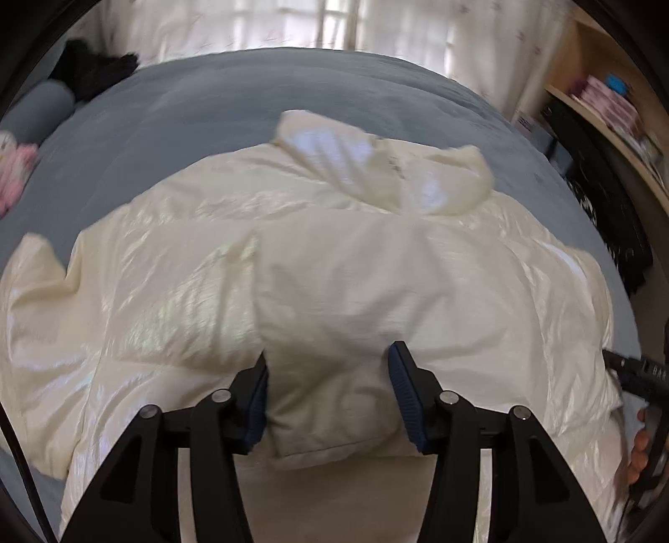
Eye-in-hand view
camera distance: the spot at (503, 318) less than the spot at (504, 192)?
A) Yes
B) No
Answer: A
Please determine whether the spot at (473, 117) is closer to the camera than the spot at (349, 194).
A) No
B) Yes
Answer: A
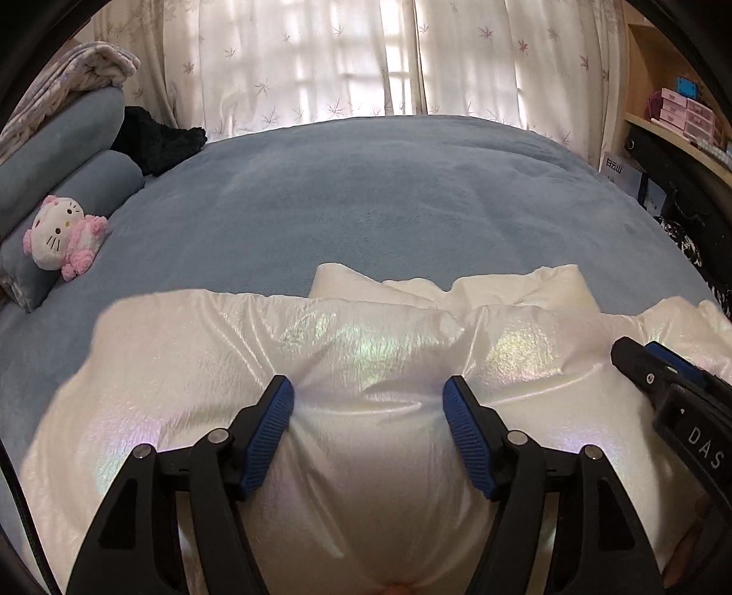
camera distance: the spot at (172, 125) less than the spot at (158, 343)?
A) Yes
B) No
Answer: B
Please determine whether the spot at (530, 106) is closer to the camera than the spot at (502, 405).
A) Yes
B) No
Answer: B
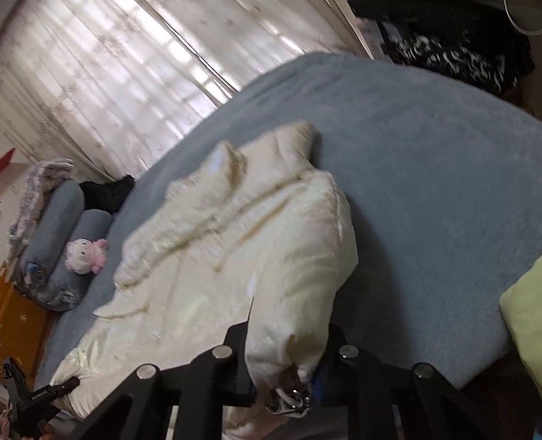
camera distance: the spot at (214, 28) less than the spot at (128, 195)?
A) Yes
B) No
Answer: A
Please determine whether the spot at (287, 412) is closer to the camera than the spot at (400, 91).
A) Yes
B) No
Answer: A
